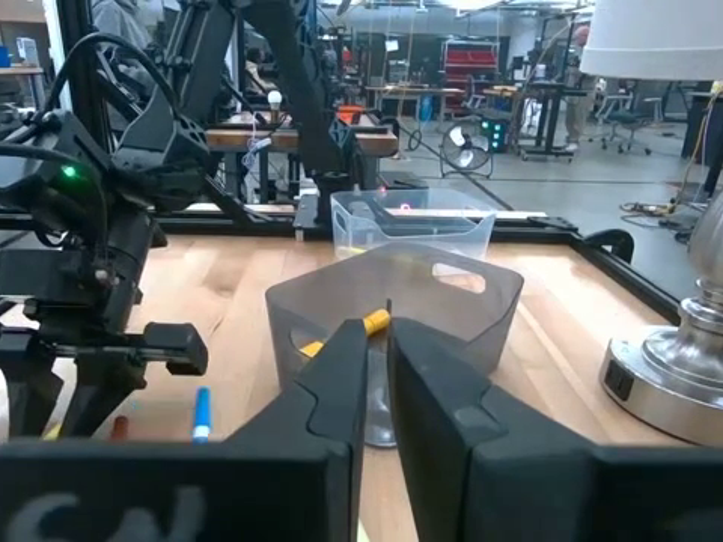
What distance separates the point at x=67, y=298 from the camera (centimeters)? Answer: about 29.6 cm
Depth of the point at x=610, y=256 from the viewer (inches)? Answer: about 28.0 in
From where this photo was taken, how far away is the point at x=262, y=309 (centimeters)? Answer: about 52.2 cm
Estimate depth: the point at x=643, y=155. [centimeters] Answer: about 457.6 cm
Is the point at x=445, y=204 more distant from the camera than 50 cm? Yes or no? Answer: yes
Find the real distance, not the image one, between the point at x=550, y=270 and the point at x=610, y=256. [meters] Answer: about 0.099 m
